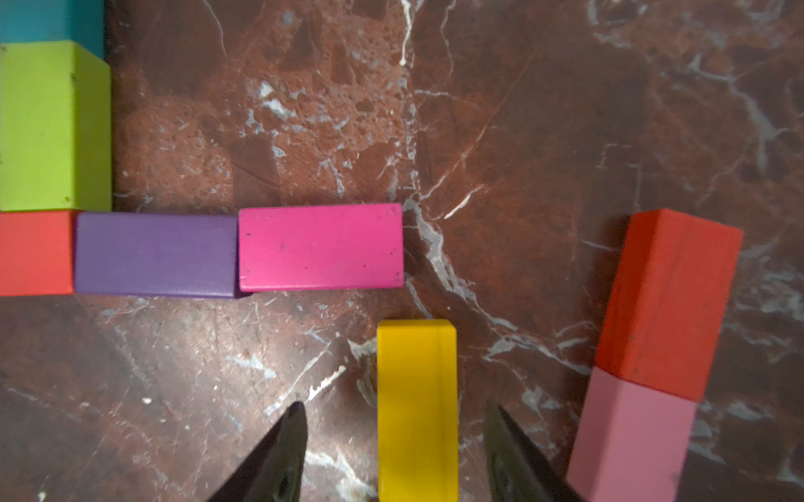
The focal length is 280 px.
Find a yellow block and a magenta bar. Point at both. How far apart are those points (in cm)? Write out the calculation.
Yellow block: pixel (416, 434), depth: about 10.2 cm
Magenta bar: pixel (321, 246), depth: about 10.3 cm
Offset across the image: about 7.2 cm
Depth offset = 10.3 - 10.2 = 0.1 cm
Total distance = sqrt(offset across the image^2 + depth offset^2) = sqrt(7.2^2 + 0.1^2) = 7.2 cm
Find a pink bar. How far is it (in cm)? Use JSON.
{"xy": [631, 443], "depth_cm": 10.0}
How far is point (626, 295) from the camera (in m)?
0.106
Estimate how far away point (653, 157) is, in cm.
11.6
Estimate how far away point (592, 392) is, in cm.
11.1
